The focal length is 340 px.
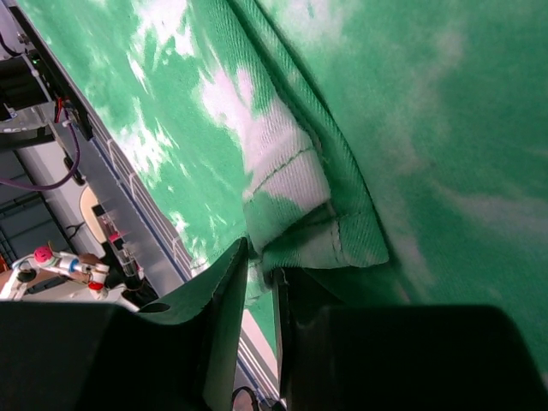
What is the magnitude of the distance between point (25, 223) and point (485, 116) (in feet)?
9.163

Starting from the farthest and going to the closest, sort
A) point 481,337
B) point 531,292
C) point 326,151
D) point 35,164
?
point 35,164 → point 326,151 → point 531,292 → point 481,337

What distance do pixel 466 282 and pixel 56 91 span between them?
534 mm

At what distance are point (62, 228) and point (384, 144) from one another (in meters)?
2.702

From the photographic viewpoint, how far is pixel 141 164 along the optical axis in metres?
0.203

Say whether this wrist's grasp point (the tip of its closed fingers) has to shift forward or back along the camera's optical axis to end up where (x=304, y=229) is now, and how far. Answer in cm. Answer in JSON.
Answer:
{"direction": "back", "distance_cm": 4.6}

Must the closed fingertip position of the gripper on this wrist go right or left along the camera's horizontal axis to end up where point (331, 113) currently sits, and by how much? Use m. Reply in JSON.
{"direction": "right", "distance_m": 0.021}

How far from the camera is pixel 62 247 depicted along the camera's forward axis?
227.9cm

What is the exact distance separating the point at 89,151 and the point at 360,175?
22.04 inches

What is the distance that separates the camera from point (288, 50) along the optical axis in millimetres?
89

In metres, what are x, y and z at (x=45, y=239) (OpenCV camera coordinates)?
(-1.557, 0.195, 2.261)

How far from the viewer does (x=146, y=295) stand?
1072 mm

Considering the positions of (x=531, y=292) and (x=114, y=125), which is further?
(x=114, y=125)

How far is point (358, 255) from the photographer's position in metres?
0.094

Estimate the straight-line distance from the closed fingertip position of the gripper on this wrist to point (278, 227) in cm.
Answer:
5.4

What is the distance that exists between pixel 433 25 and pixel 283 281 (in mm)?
69

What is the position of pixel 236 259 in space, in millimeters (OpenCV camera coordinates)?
(-13, 17, 116)

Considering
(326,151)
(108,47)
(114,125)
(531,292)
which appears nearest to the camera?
(531,292)

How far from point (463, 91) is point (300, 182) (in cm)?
4.2

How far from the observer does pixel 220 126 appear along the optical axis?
124mm

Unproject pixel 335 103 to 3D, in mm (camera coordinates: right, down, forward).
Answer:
(16, -28, 86)

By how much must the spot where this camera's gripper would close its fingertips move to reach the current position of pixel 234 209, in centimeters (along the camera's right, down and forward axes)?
(-1.2, -1.7, 0.1)

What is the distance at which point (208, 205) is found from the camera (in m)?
0.168

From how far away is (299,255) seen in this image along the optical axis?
10.7cm

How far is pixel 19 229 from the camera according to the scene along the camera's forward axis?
2.229m
